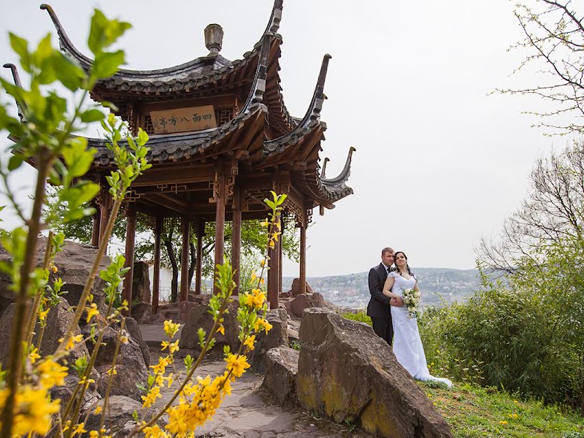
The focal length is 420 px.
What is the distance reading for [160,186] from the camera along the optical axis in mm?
8299

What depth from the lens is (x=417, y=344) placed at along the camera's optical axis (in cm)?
571

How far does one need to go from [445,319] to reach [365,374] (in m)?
4.76

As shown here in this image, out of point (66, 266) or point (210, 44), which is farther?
point (210, 44)

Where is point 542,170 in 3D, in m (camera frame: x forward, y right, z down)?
(18.31, 11.20, -2.17)

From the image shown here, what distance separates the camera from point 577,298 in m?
6.03

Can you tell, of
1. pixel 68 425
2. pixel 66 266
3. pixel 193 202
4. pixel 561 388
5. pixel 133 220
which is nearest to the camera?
pixel 68 425

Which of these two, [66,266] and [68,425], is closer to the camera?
[68,425]

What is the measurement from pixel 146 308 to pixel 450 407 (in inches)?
342

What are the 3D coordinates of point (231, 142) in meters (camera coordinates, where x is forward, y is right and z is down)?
(7.09, -1.02, -1.30)

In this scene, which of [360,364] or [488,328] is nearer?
[360,364]

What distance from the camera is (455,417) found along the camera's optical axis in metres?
3.97

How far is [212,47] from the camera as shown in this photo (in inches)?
414

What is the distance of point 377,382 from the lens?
11.0 feet

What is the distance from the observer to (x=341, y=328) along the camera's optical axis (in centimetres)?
390

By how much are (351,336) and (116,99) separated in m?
8.08

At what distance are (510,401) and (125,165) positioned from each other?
18.2 feet

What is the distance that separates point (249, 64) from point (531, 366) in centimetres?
730

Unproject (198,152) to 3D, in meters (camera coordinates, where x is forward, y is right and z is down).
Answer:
(7.18, -1.60, -1.15)

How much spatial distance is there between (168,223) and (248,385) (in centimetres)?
1342

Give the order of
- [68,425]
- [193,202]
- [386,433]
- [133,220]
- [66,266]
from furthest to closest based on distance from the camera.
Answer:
[193,202], [133,220], [66,266], [386,433], [68,425]

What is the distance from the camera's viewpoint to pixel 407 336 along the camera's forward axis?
5737mm

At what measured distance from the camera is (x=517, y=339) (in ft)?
20.7
